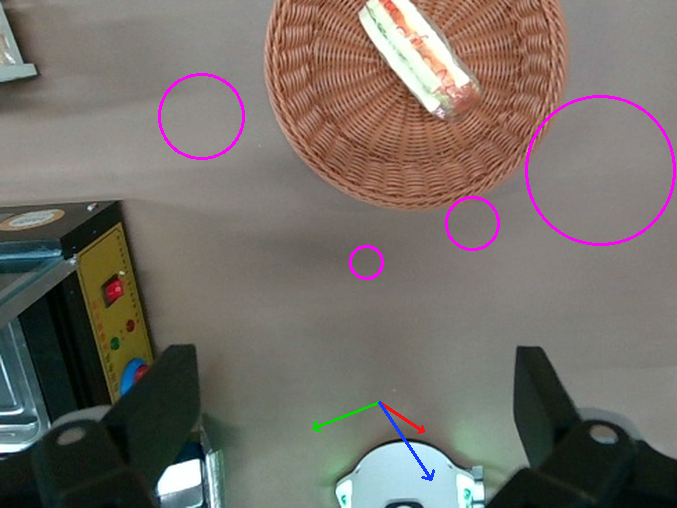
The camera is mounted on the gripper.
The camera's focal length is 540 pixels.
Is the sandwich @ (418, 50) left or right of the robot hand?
right
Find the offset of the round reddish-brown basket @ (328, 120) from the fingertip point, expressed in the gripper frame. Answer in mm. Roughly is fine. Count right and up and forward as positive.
[-63, 49, 429]
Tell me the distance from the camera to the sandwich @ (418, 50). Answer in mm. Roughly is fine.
476
